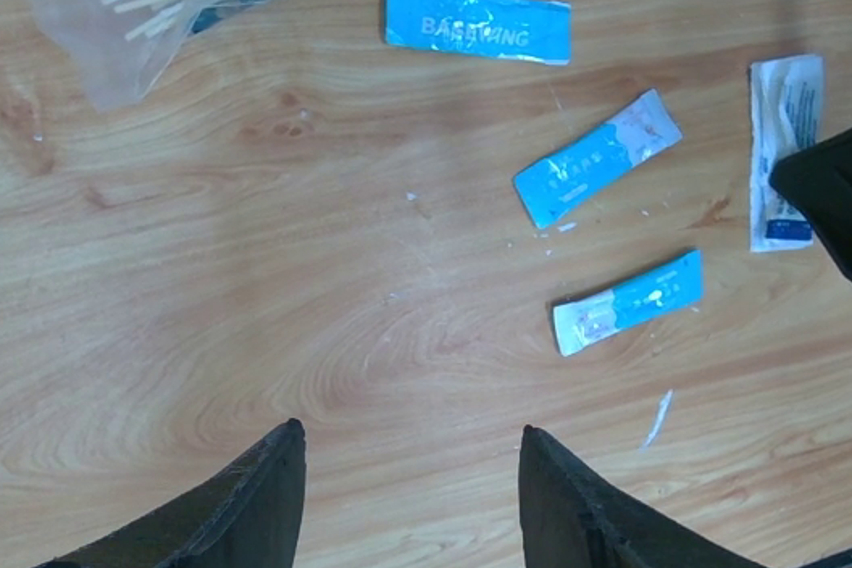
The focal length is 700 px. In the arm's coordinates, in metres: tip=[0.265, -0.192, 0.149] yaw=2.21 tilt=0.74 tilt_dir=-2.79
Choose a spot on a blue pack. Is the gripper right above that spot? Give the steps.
Blue pack: pixel (444, 18)
Going straight down, the gripper lands at: (322, 338)
Offset right in the picture ≈ 0.046 m
Offset up in the picture ≈ 0.123 m
Picture right, in the arm's axes = (cos(yaw), sin(yaw)) = (cos(2.21), sin(2.21)) = (-0.597, 0.803)
Picture up, in the arm's axes = (-sin(yaw), cos(yaw)) = (-0.803, -0.597)
Move = offset right * picture right + offset up * picture up = 0.046 * (-0.597, 0.803) + 0.123 * (-0.803, -0.597) = (-0.126, -0.036) m
New position = tip + move = (0.265, -0.192) + (-0.126, -0.036) = (0.139, -0.228) m
Length of the move = sqrt((-0.126)^2 + (-0.036)^2) = 0.131 m
Lined up (within 0.02 m)? 0.131 >= 0.02, so no
